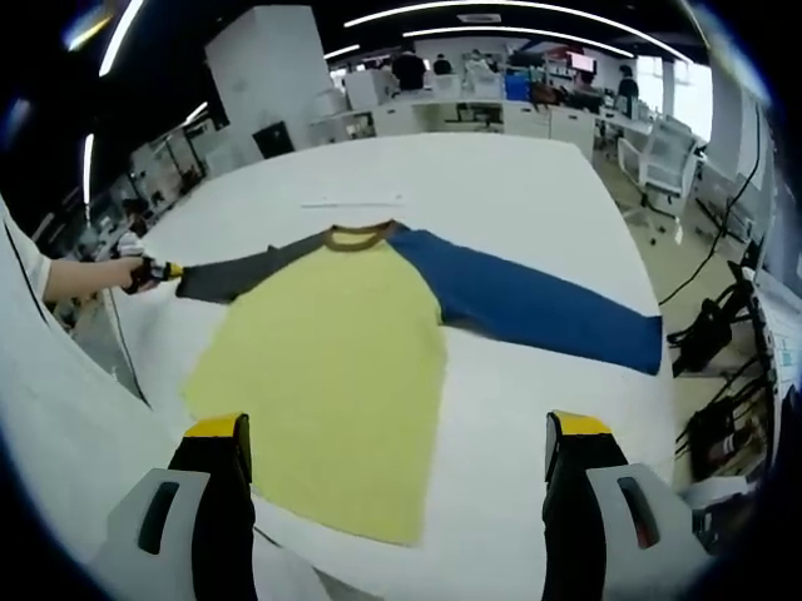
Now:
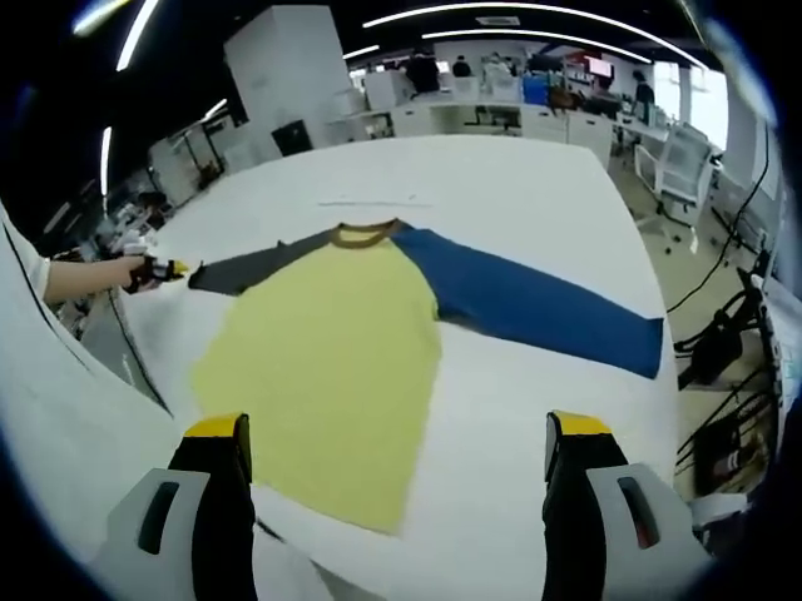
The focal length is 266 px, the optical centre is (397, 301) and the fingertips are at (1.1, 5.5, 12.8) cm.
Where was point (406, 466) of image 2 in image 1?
[417, 475]
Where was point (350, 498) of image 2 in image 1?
[360, 510]
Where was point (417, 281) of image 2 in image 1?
[417, 283]
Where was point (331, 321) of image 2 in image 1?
[330, 326]
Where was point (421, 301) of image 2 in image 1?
[422, 304]
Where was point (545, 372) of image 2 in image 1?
[547, 373]
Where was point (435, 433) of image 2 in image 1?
[445, 440]
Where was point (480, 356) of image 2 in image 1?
[485, 360]
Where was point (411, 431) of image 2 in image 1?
[420, 438]
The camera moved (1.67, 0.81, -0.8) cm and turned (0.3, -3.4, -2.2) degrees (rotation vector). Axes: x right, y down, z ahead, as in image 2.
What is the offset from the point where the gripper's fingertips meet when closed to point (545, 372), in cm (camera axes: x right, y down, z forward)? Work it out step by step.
In image 1: (547, 373)
Lens distortion: too large to triangulate
Estimated depth: about 23.4 cm
Right of the camera: about 15.1 cm
Down from the camera: about 7.3 cm
From the fingertips = (right, down, depth) - fingertips = (15.1, 7.3, 23.4) - (1.1, 5.5, 12.8) = (14.0, 1.8, 10.6) cm
Between the fingers? no
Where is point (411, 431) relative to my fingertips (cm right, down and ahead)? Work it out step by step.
In image 1: (420, 438)
Lens distortion: small
Without the rotation = (420, 438) rotated by (-0.3, 3.4, 2.2) degrees = (431, 442)
Parallax in x = 431 - 411 = 20 px
Pixels from centre = 431 - 397 = 34 px
Depth = (focal length * move right - pixels from centre * move ahead) / parallax = (266 * 1.67 - 34 * (-0.8)) / 20 = (444.22 - (-27.2)) / 20 = 471.42 / 20 = 23.6 cm
Right of the camera: about 1.4 cm
Down from the camera: about 12.7 cm
From the fingertips = (right, down, depth) - fingertips = (1.4, 12.7, 23.6) - (1.1, 5.5, 12.8) = (0.3, 7.2, 10.8) cm
Between the fingers? no
